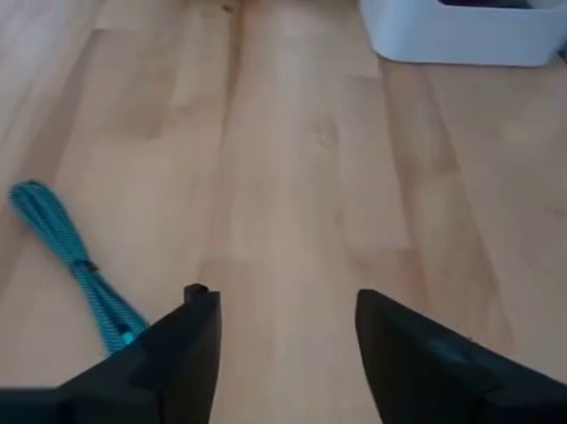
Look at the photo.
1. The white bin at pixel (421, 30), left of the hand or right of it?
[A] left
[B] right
[B] right
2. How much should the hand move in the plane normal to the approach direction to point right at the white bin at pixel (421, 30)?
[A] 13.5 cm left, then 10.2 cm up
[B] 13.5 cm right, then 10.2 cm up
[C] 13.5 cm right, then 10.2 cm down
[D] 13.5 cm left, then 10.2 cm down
[B] 13.5 cm right, then 10.2 cm up
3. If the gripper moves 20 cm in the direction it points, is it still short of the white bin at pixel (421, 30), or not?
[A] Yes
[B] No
[A] Yes
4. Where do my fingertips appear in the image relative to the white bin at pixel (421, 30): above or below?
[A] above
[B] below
[B] below
